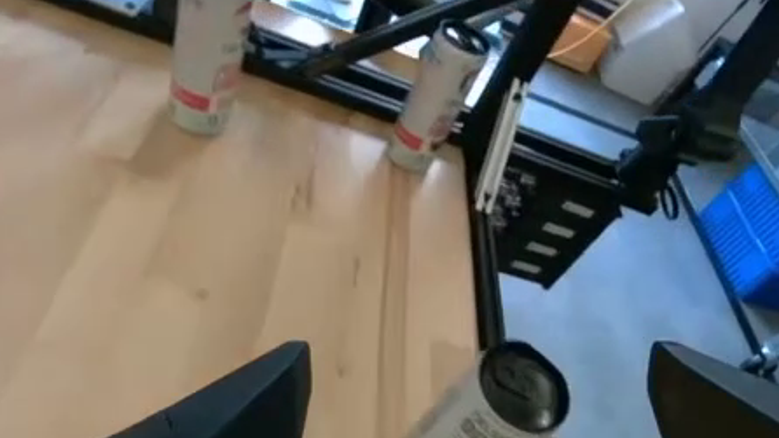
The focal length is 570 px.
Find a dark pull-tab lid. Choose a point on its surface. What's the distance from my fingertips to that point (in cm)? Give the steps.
Where the fingertips would meet: pixel (476, 364), depth ≈ 11.0 cm
Dark pull-tab lid: pixel (526, 391), depth ≈ 29.5 cm
Ahead = object depth − fingertip depth = 29.5 − 11.0 = 18.5 cm
Right of the fingertips ≈ 4.3 cm
Down from the fingertips ≈ 4.7 cm
Total distance = √(ahead² + right² + down²) = √(18.5² + 4.3² + 4.7²) = 19.6 cm
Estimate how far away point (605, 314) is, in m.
1.966
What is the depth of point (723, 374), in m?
0.087
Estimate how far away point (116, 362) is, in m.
0.377
